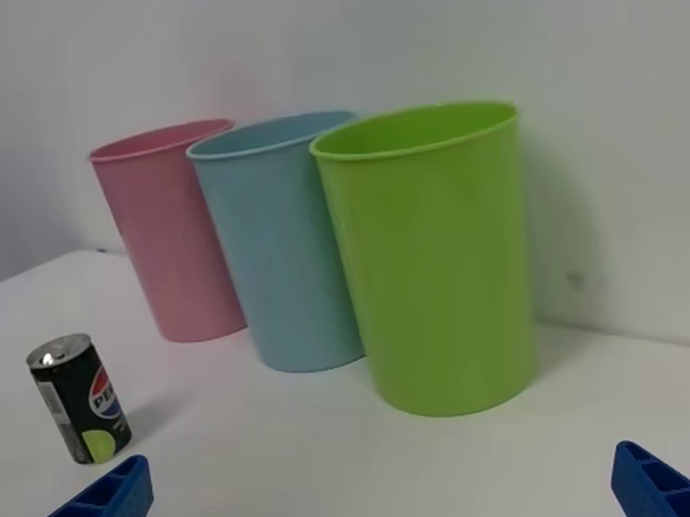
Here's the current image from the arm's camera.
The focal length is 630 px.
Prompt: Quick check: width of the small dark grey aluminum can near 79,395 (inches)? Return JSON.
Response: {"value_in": 2.0}

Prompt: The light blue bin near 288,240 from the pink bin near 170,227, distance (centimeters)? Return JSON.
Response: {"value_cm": 17.6}

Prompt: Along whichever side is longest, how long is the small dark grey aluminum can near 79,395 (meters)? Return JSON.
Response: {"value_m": 0.113}

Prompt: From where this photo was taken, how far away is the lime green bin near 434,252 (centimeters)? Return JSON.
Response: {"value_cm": 45.0}

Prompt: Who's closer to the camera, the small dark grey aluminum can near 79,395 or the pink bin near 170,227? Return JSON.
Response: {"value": "small dark grey aluminum can"}

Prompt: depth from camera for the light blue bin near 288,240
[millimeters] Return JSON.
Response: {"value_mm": 553}

